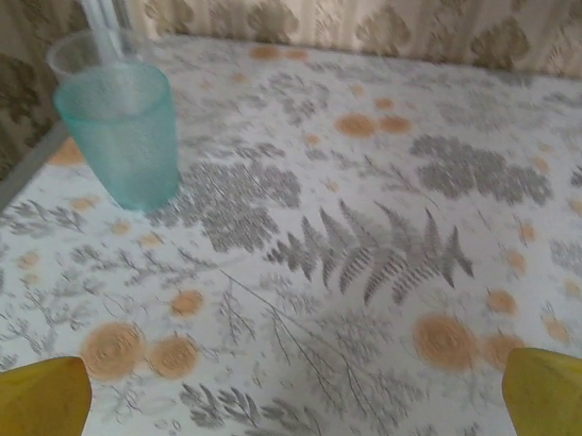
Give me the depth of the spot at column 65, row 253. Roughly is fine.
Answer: 31 centimetres.
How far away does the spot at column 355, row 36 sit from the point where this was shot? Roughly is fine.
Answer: 54 centimetres.
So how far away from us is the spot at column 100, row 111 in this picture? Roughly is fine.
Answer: 32 centimetres.
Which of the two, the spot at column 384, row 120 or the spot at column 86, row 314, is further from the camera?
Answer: The spot at column 384, row 120.
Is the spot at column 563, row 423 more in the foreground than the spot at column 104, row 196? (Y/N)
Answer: Y.
